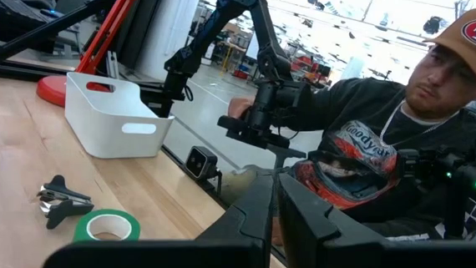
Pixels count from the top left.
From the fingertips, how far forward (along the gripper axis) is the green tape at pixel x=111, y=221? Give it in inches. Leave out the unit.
6
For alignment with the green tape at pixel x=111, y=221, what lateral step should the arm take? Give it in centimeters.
left: 17
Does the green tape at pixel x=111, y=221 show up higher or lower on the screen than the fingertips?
lower
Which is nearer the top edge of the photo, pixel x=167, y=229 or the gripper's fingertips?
the gripper's fingertips
